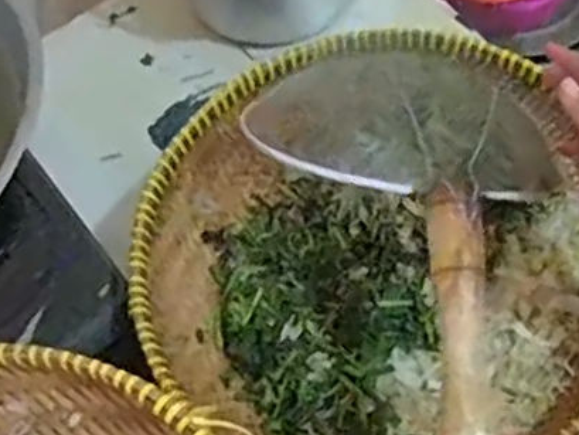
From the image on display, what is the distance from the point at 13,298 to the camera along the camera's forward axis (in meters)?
0.66

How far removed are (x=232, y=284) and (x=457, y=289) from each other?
0.23m

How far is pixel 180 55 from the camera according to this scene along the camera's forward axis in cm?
94.4

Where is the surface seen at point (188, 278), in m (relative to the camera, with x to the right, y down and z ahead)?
(-0.074, 0.046, 0.636)

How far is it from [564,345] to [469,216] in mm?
173

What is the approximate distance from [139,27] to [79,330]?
1.560 feet

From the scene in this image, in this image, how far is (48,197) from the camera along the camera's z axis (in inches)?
26.95

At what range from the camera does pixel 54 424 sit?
0.59 metres

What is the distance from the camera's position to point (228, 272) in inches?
25.53

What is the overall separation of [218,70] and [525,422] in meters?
0.52

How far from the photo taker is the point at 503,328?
0.58 metres

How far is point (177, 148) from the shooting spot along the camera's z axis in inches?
25.37

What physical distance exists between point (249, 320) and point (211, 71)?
1.247 feet

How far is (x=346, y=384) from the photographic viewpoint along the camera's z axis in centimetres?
57.3

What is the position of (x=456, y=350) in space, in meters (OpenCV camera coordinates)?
(0.092, 0.073, 0.439)

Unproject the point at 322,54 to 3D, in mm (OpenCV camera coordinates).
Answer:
(28, -132, 661)

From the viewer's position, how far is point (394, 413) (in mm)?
580

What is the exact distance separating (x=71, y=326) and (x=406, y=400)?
0.26 m
